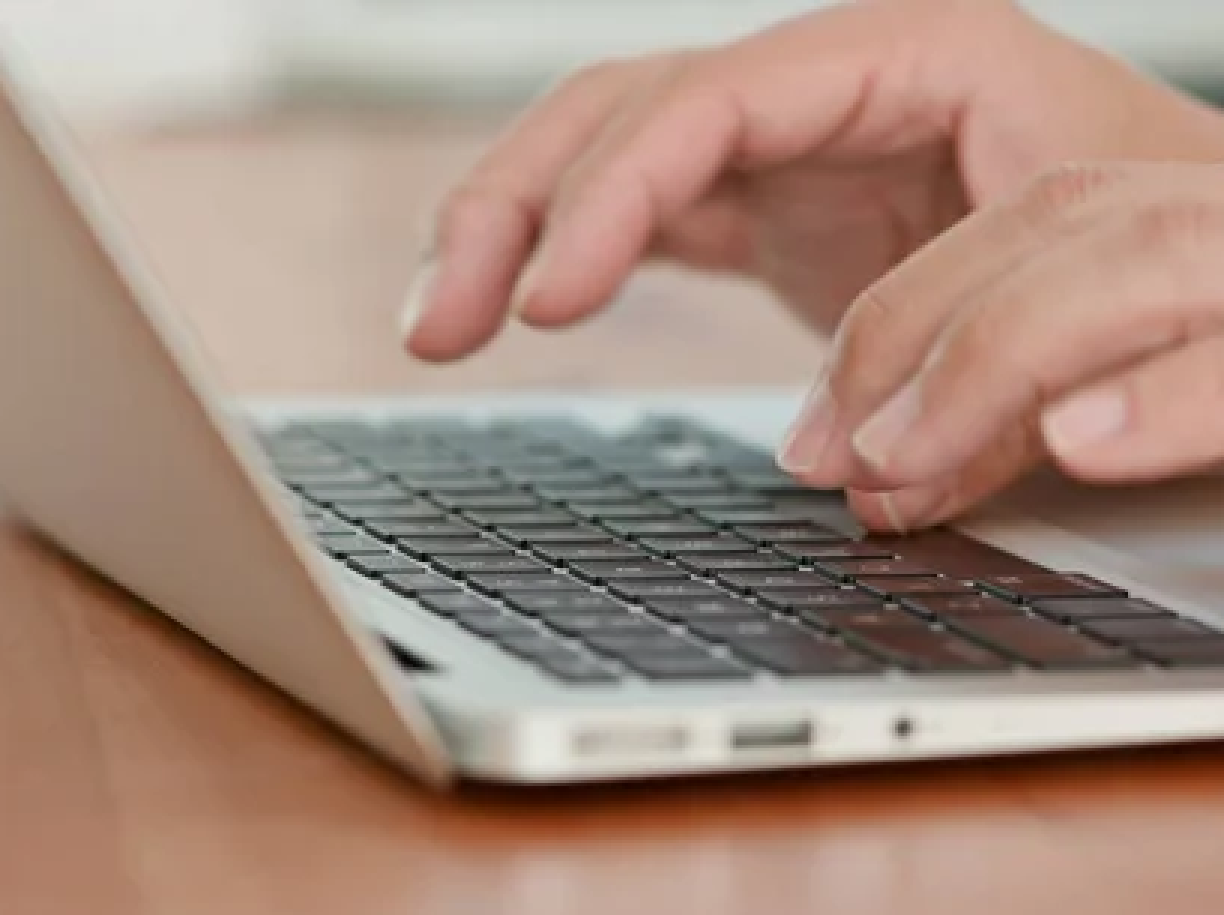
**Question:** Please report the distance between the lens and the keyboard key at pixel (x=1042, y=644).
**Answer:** 72.6 centimeters

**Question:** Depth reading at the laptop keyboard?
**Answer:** 79.3 centimeters

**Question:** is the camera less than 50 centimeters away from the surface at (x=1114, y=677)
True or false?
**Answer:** false

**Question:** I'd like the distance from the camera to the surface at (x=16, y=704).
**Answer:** 74.2 centimeters

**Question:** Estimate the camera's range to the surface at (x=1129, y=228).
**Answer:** 76.7 centimeters

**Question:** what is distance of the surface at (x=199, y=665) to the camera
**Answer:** 76.0 centimeters

